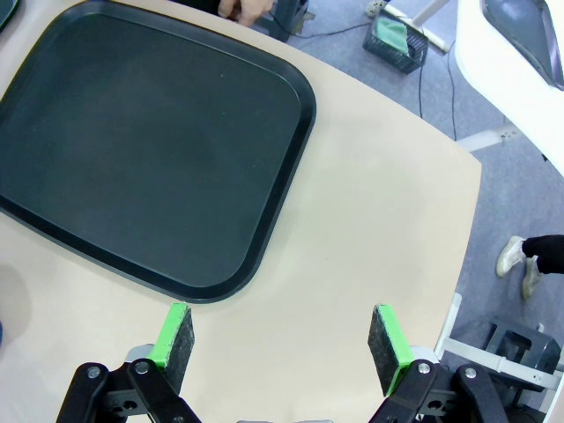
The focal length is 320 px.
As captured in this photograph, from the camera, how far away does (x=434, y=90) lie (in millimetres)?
1475

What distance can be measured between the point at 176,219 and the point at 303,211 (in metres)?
0.128

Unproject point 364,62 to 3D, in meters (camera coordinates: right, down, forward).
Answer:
(0.396, -0.767, 1.384)

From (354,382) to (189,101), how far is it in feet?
1.188

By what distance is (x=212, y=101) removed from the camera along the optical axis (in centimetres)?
30.8

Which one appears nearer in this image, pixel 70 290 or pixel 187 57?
pixel 70 290

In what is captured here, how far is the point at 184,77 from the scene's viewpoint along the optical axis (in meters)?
0.302

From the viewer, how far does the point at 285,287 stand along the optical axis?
320 millimetres

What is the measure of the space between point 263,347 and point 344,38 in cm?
150.4

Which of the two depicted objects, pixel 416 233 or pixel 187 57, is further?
pixel 416 233

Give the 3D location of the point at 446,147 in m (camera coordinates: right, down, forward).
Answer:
(0.220, -0.097, 0.383)

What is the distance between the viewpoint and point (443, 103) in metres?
1.488

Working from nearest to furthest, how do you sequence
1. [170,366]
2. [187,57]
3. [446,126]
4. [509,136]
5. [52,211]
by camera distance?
[170,366] < [52,211] < [187,57] < [509,136] < [446,126]

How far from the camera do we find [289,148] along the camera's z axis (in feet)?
1.063

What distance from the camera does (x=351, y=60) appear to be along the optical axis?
1.368 metres

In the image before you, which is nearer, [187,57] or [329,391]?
[187,57]

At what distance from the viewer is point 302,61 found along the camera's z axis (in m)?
0.338

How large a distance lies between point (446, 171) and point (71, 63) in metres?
0.480

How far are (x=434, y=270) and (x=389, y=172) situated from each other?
137 mm

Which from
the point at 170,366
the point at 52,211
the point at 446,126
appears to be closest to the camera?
the point at 170,366

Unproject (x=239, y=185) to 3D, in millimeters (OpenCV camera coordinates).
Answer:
(-43, -34, 310)

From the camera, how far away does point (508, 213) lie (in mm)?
1530

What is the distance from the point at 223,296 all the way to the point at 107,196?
150 mm
